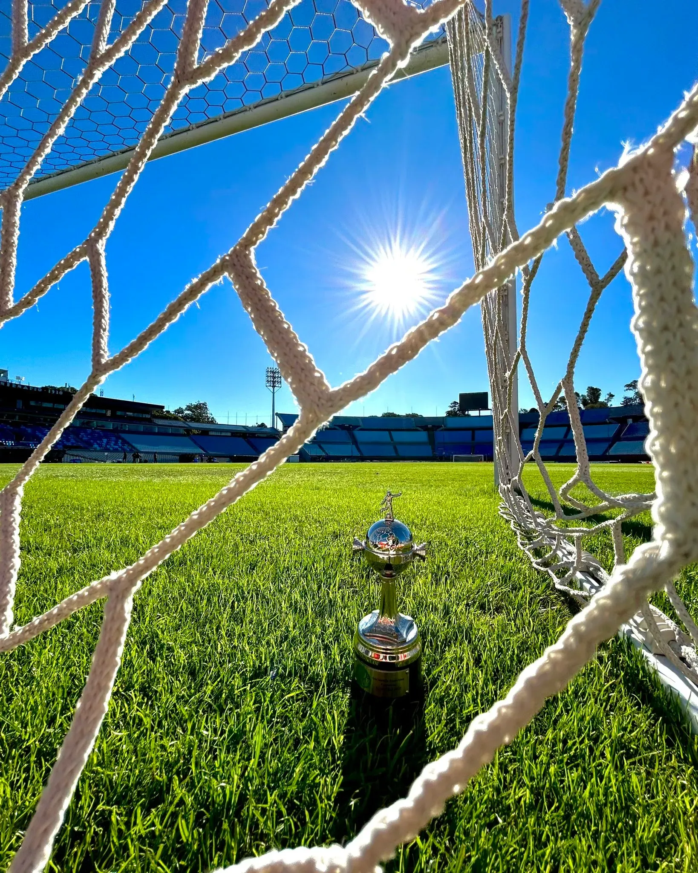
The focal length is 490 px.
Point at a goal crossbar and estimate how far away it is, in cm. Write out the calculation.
Pixel: (244, 119)
Edge pixels: (24, 195), (447, 49)
Size in pixels = √((447 - 24)² + (195 - 49)²) = 447 px
Real size ≈ 300.0 cm
Depth = focal length · real size / size in pixels = 490 · 300.0 / 447 = 328.9 cm
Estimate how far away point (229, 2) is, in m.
2.636
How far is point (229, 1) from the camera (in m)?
2.628
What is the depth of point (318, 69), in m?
3.035
